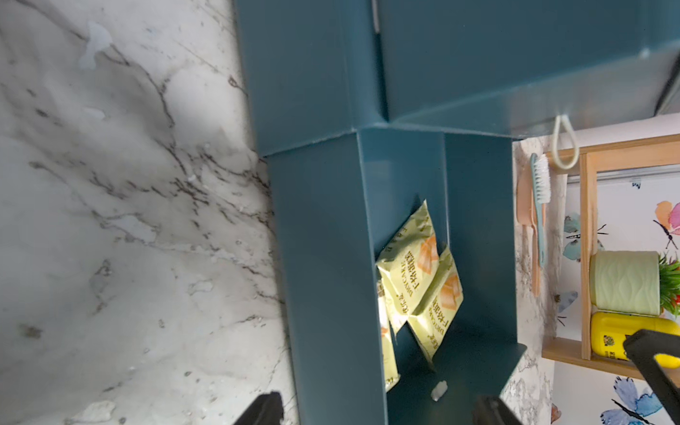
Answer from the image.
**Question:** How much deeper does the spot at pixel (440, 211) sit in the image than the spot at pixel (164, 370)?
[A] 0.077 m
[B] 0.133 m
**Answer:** B

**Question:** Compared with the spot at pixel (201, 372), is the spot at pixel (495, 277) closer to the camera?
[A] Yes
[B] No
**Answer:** B

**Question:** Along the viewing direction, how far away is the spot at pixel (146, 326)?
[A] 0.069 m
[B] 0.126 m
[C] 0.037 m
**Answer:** B

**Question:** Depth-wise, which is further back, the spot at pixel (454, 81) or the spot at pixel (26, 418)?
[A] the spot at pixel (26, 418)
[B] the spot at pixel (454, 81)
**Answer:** A

